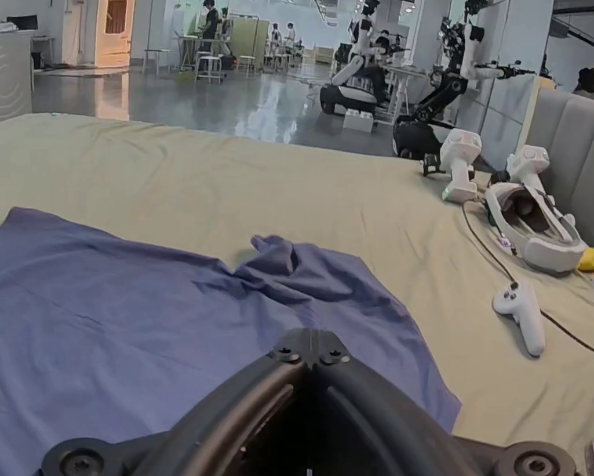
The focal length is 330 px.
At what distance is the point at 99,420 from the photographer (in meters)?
0.24

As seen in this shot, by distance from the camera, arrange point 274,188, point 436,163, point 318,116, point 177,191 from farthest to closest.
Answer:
point 318,116, point 436,163, point 274,188, point 177,191

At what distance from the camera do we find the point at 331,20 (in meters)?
5.85

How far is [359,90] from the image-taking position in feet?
12.15

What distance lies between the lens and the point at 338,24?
586.4cm

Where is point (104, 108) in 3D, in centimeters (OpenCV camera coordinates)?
(-222.4, -138.8, 314.9)

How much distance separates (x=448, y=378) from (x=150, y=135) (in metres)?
0.96

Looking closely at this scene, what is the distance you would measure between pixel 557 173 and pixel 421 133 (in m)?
1.76

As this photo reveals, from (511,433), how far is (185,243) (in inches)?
19.63

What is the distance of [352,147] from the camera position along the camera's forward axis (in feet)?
9.26

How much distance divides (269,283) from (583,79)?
3817 mm

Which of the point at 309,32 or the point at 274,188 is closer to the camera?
the point at 274,188

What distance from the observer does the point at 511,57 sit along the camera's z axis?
2.25 m

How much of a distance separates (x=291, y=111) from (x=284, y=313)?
376.5cm

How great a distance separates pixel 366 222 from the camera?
0.63 meters

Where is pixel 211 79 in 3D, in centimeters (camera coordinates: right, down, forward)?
(-150.6, -265.8, 505.9)

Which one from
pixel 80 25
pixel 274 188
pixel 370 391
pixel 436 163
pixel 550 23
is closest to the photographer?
pixel 370 391

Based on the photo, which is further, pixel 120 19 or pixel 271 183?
pixel 120 19

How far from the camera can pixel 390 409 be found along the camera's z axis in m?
0.07

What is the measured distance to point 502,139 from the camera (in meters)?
2.48

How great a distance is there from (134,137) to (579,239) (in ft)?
3.80

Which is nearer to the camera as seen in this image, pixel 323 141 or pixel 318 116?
pixel 323 141

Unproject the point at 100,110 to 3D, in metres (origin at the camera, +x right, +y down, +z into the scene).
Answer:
(-2.228, -1.340, 3.078)
